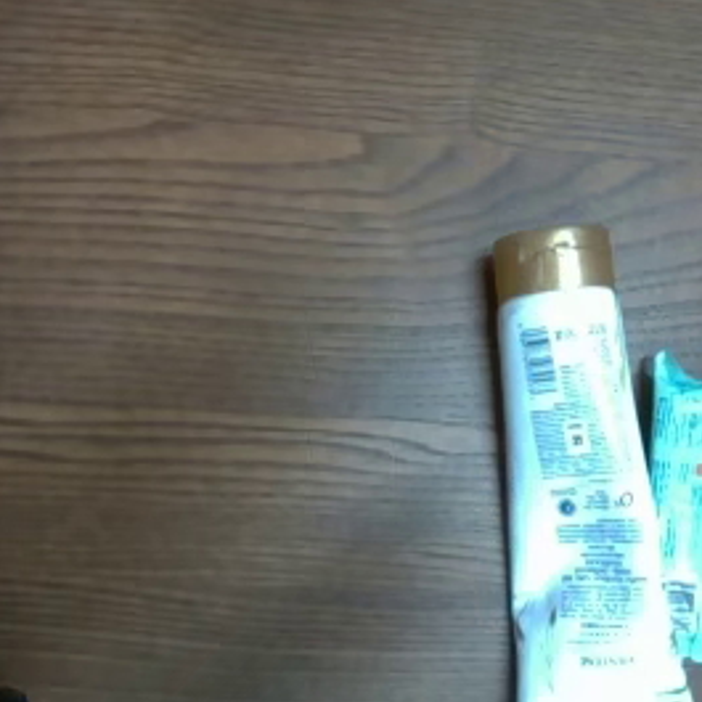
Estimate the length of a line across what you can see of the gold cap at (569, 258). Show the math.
Physical size ≈ 4.7 cm
Edges: (493, 270), (611, 253)
Apparent size = √((611 - 493)² + (270 - 253)²) = 119 px
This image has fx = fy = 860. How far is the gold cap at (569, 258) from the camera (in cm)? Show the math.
Depth = focal length · physical size / apparent size = 860 · 4.7 / 119 = 34.0 cm
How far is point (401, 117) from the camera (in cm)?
37.0
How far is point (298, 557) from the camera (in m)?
0.36
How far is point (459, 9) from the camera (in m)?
0.37
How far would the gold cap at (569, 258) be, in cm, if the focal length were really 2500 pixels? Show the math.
Depth = focal length · physical size / apparent size = 2500 · 4.7 / 119 = 98.7 cm
